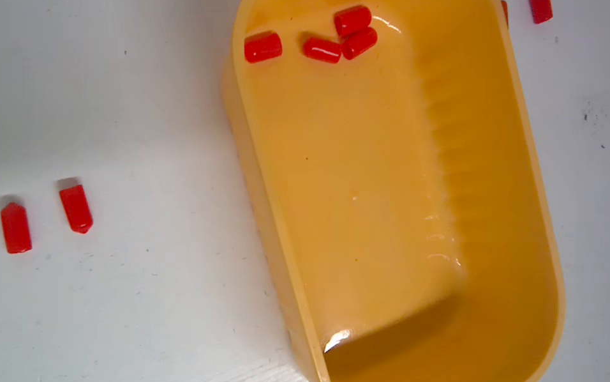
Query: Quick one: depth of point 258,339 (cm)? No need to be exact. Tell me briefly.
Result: 26 cm from the camera.
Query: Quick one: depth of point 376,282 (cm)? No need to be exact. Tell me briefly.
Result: 29 cm from the camera.
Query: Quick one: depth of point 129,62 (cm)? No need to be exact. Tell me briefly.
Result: 23 cm from the camera.
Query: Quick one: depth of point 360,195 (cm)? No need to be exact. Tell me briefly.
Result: 29 cm from the camera.
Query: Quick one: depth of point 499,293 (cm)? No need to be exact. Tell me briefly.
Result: 31 cm from the camera.
